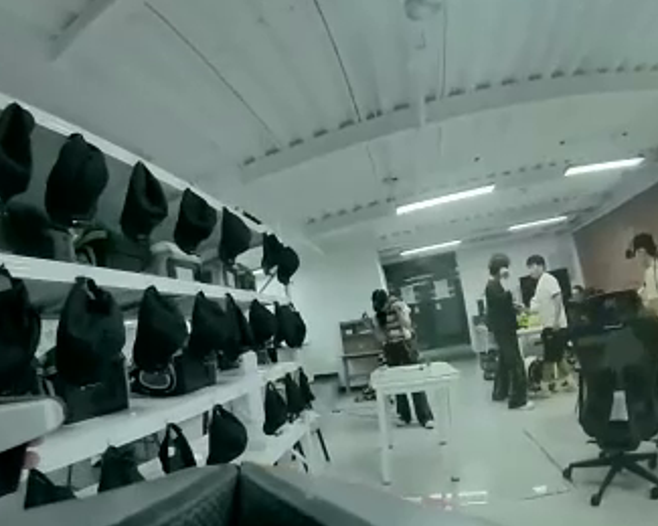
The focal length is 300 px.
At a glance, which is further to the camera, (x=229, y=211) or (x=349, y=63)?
(x=349, y=63)

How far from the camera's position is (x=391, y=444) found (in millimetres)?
2708

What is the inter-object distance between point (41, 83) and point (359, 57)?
2017 mm

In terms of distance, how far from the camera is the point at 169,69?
5.288 feet

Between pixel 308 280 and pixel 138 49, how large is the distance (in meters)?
4.316

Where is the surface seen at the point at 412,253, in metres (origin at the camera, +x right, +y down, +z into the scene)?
(1.391, -0.165, 5.301)

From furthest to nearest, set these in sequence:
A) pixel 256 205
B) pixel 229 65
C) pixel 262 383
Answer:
1. pixel 256 205
2. pixel 229 65
3. pixel 262 383

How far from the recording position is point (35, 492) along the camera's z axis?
0.280 metres

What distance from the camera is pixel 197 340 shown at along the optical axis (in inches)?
36.11

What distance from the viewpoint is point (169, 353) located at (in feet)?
2.454

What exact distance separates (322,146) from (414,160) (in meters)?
1.339

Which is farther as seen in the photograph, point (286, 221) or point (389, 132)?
point (286, 221)

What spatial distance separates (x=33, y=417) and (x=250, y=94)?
7.838ft

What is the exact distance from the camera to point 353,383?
200.15 inches

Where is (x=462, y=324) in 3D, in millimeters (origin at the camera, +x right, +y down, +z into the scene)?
(2234, 951, 5041)

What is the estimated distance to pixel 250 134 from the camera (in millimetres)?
2516

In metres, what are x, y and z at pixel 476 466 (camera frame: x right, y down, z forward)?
(1.217, 1.460, 2.020)

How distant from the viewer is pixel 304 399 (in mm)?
1746

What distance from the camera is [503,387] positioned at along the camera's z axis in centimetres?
352.2

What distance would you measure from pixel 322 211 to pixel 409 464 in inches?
135.04

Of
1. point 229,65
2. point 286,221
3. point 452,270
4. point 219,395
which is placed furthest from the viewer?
point 452,270

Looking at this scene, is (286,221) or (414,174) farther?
(286,221)

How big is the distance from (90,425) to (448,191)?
4.914 meters
